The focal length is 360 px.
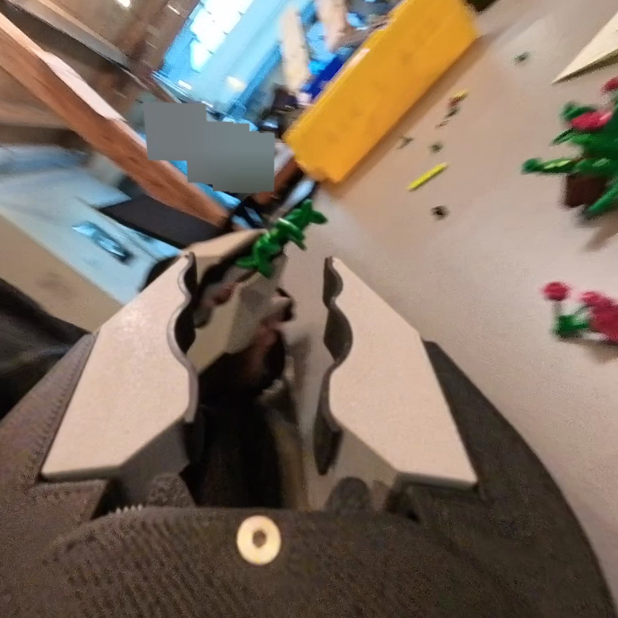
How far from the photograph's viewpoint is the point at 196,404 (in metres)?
0.074

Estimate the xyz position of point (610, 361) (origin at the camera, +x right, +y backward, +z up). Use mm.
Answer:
(95, -132, -16)

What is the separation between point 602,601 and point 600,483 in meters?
0.071

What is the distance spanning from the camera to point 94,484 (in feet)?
0.188

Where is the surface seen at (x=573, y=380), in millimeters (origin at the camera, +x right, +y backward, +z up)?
(86, -136, -23)

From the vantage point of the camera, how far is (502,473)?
0.069m

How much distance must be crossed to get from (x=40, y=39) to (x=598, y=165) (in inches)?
209.65

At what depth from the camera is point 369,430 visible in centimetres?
7.2

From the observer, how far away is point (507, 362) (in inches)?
6.25

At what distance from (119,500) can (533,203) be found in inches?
9.10

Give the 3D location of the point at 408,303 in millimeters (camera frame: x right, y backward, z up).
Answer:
(58, -232, 4)

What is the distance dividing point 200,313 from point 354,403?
155mm

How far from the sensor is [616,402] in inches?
4.88

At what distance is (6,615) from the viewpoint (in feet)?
0.132

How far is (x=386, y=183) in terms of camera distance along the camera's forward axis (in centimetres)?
40.6

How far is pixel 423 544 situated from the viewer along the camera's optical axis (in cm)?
5.4
